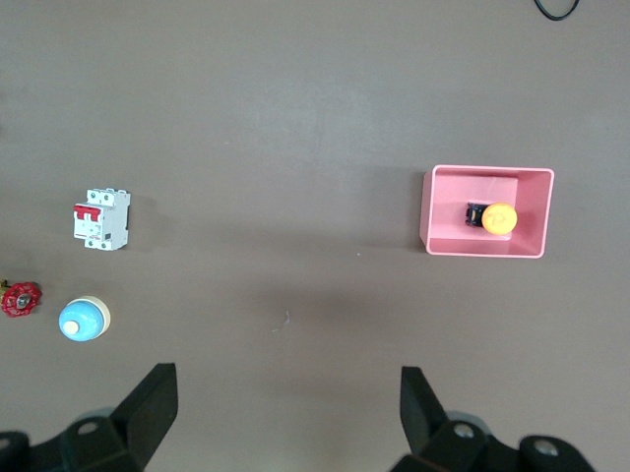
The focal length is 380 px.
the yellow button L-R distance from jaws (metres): right: 0.227
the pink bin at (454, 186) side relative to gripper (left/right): right
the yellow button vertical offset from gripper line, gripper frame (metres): up: 0.049
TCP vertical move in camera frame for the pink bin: up
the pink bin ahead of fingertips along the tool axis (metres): 0.368
